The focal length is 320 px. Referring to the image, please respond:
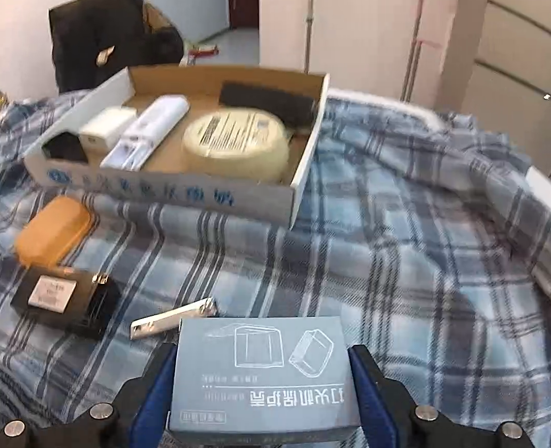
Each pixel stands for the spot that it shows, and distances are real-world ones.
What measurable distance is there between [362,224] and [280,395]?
0.142m

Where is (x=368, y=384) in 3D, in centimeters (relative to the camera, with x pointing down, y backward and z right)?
(5.0, -8.8, 3.0)

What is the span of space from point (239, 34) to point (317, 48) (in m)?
2.708

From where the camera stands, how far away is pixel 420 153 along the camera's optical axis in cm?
25.1

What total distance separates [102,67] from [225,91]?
4.436 feet

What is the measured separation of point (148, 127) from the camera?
0.264 meters

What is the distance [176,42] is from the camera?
3.990 feet

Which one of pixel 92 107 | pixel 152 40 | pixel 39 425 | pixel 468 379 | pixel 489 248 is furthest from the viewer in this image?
pixel 152 40

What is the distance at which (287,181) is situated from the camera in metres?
0.206

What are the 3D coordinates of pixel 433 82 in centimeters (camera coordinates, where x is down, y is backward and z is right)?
(-73.2, -133.9, 78.5)

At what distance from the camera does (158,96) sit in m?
0.338

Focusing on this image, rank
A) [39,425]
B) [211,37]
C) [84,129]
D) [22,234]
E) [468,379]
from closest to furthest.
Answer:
[39,425], [468,379], [22,234], [84,129], [211,37]

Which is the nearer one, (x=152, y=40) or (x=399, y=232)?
(x=399, y=232)

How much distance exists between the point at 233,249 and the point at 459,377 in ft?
0.494

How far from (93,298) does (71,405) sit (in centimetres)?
6.0

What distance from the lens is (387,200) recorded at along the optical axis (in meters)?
0.229

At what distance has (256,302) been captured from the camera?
0.168 m

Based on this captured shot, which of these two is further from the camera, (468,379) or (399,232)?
(399,232)

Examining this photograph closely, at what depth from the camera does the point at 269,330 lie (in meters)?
0.113

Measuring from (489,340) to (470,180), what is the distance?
130 millimetres

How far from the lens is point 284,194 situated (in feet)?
0.586

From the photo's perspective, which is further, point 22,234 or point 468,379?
point 22,234

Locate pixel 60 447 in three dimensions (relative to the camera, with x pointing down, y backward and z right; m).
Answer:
(0.055, -0.051, -0.055)
